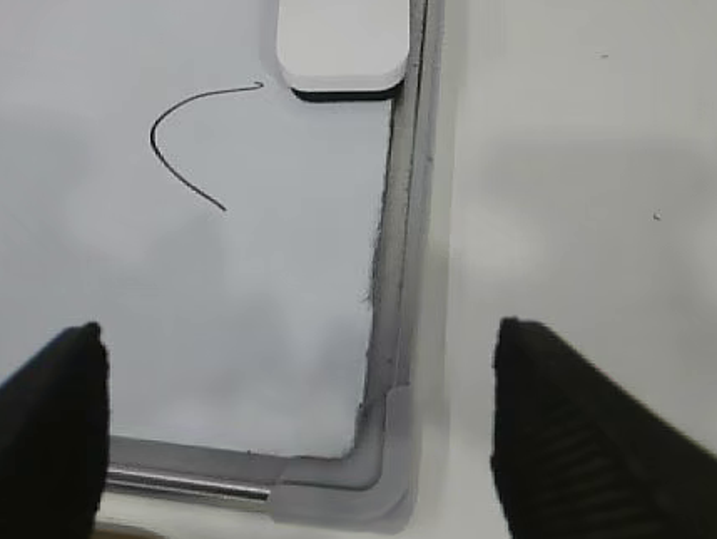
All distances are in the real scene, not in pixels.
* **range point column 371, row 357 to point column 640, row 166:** 157mm
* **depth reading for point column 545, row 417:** 102mm
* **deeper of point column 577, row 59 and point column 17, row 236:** Point column 577, row 59
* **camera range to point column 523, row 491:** 111mm
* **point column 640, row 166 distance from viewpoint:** 380mm
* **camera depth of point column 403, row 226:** 356mm
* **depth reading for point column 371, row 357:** 326mm
